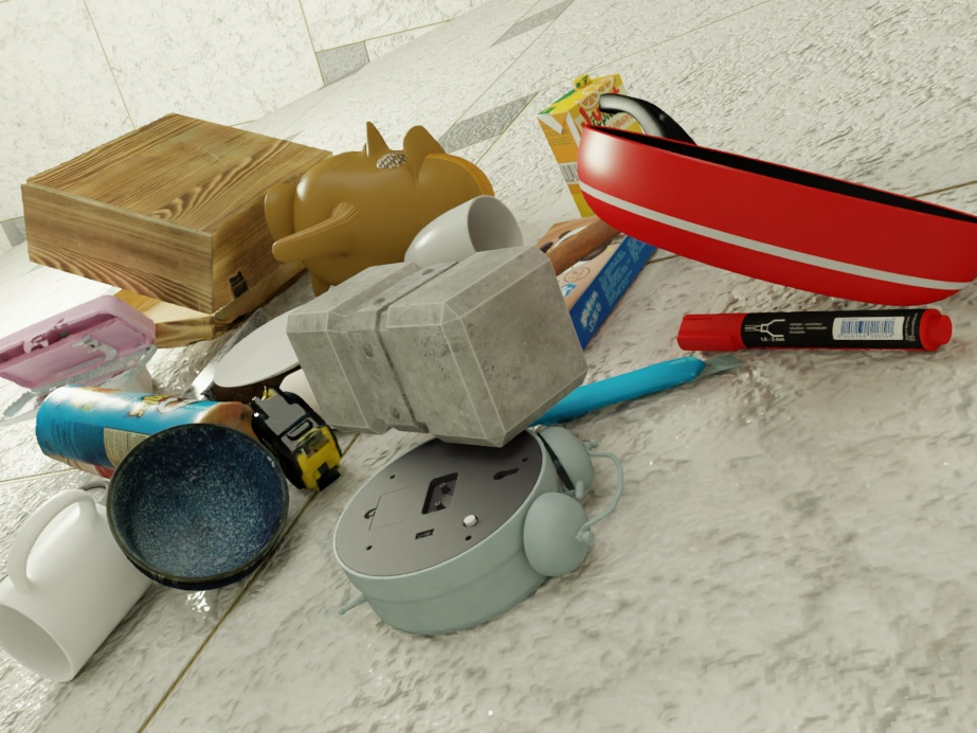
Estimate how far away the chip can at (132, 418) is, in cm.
77.2
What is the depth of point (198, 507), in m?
0.604
